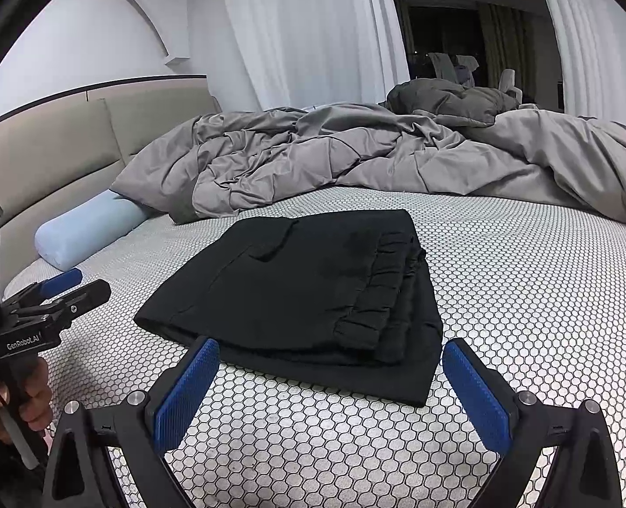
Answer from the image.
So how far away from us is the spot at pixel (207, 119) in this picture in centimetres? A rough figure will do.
about 93 centimeters

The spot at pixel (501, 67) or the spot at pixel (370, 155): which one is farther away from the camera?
the spot at pixel (501, 67)

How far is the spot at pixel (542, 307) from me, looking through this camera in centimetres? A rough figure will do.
about 20 centimeters

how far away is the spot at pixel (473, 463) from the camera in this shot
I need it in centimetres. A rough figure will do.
about 12 centimeters

